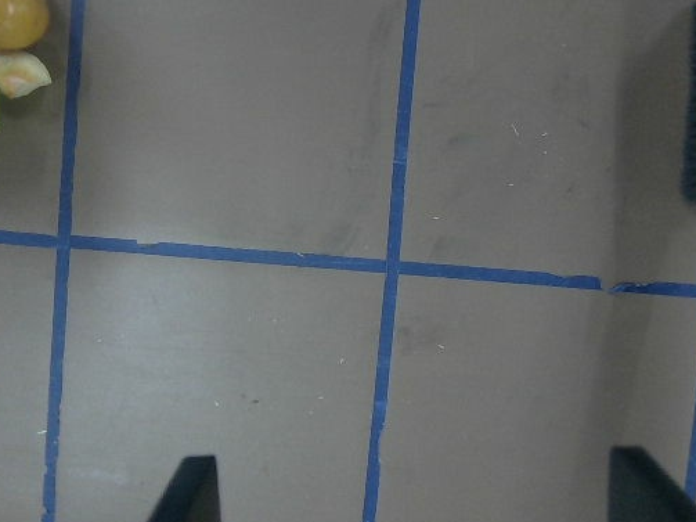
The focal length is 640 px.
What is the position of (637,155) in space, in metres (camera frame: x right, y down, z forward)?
(0.209, -0.076, 0.458)

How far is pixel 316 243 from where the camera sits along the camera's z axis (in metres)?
0.474

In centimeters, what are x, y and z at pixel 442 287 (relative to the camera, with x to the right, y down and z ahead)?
(6.9, 1.9, 47.4)

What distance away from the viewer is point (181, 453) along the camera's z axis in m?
0.495

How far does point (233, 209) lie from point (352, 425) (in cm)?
18.4

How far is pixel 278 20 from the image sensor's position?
0.456m

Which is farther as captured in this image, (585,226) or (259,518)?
(259,518)

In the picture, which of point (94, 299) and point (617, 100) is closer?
point (617, 100)

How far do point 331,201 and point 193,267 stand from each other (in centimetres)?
11.4

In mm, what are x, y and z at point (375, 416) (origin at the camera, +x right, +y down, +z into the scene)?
(21, 116, 487)

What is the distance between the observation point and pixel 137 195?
0.474 metres

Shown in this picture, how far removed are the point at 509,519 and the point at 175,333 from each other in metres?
0.290

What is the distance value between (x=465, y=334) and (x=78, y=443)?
0.305 meters

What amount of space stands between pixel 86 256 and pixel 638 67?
42.6 cm

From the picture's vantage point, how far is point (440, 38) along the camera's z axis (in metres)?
0.453

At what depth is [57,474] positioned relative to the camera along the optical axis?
0.501m

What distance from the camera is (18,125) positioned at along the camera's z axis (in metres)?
0.473

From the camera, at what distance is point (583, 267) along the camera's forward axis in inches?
18.46

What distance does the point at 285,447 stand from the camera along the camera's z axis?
1.614ft

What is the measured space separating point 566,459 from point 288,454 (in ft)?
0.687
